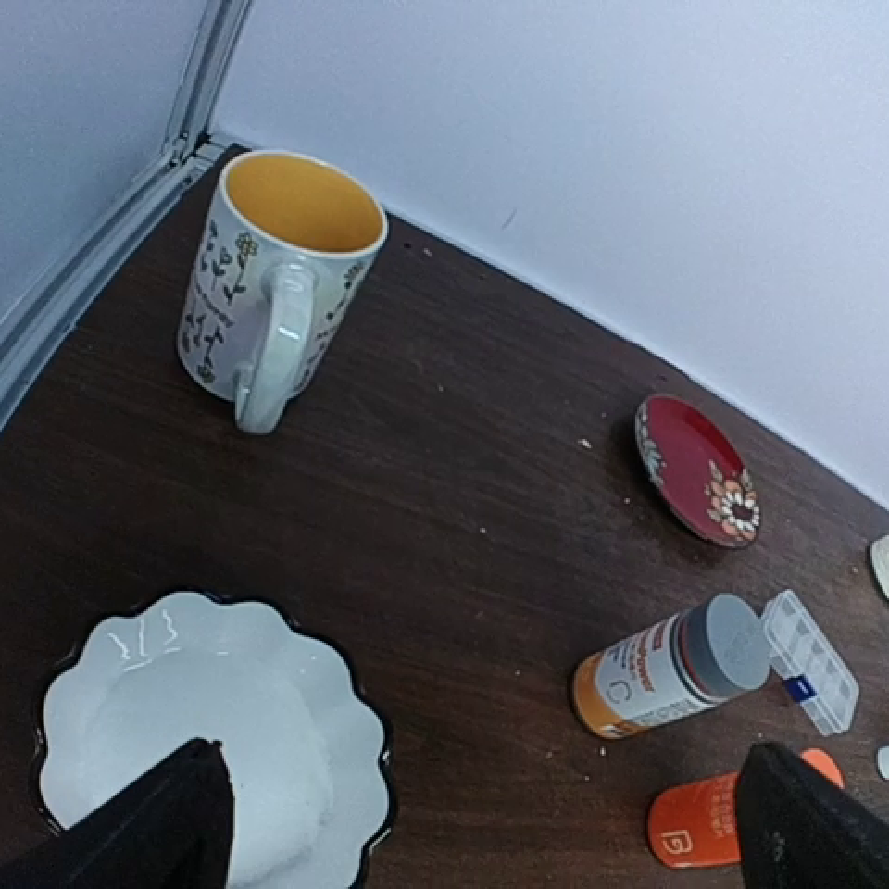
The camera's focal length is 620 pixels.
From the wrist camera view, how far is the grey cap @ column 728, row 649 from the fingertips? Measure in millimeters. I'd put it at 218 millimeters.
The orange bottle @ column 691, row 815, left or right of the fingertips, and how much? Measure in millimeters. That's 114 millimeters to the right.
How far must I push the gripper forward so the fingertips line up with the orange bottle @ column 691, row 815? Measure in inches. Looks like 4.9 inches.
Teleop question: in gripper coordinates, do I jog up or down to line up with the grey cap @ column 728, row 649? It's down.
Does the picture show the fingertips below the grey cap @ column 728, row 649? Yes.
